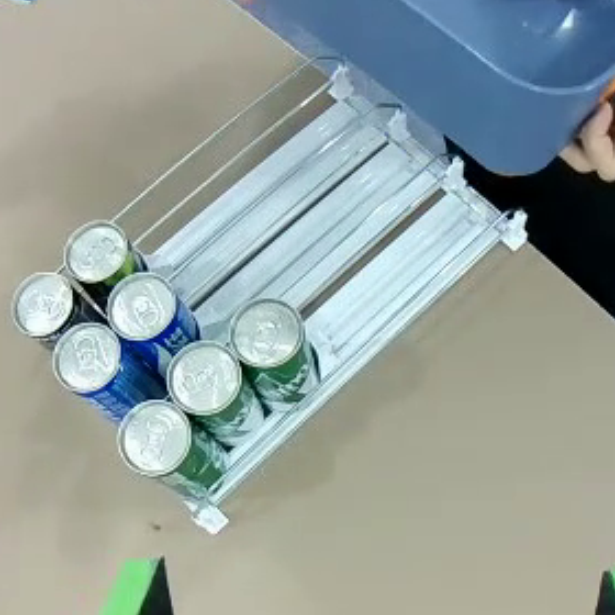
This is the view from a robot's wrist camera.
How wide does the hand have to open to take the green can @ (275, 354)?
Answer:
Around 4.6 centimetres.
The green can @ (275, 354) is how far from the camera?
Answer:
Around 53.1 centimetres.
